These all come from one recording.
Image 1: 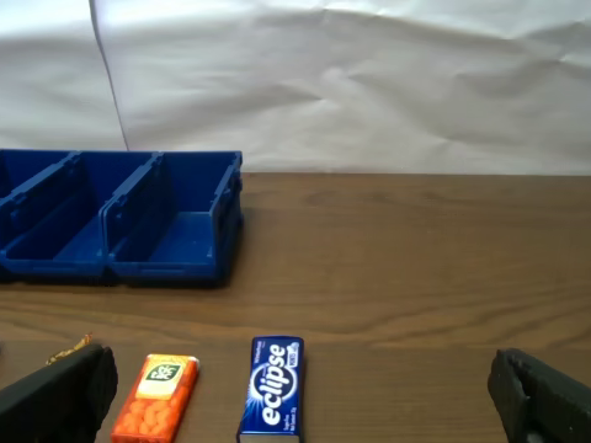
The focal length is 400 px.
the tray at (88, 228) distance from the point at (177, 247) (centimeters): 11.8
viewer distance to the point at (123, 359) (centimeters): 31.1
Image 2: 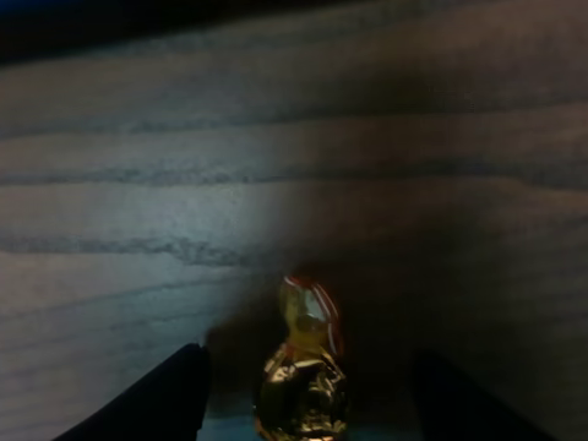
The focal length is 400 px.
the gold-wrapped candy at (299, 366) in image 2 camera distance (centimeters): 8.8
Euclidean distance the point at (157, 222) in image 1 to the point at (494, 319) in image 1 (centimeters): 34.5
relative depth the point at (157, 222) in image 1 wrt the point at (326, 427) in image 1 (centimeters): 18.3
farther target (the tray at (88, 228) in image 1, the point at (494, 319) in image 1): tray at (88, 228) in image 1
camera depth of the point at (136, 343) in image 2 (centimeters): 10.3
